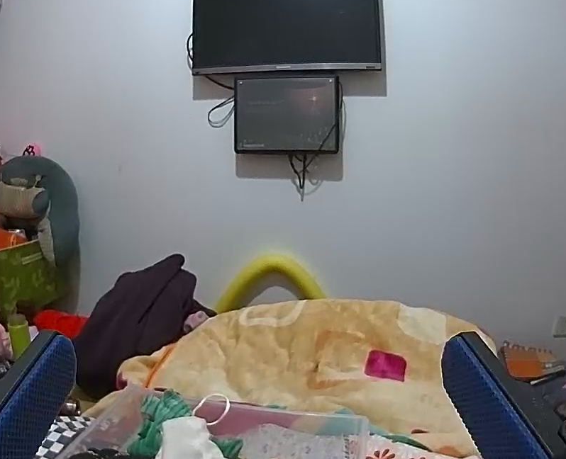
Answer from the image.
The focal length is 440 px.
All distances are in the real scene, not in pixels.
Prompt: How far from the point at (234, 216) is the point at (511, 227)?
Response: roughly 3.7 feet

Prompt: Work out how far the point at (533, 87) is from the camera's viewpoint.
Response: roughly 4.8 feet

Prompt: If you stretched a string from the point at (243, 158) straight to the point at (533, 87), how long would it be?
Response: roughly 4.0 feet

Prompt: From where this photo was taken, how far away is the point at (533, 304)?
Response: roughly 5.3 feet

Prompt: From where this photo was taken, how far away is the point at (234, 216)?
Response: roughly 5.8 feet

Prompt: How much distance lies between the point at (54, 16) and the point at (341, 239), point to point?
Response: roughly 5.6 feet

